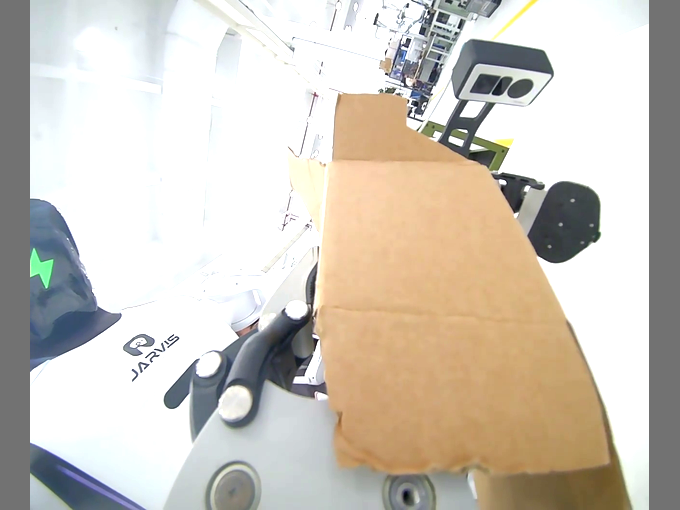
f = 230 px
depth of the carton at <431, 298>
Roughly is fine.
7 cm
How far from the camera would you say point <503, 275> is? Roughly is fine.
8 cm
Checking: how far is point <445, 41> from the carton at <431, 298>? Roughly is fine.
522 cm
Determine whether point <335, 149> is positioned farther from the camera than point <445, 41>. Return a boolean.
False
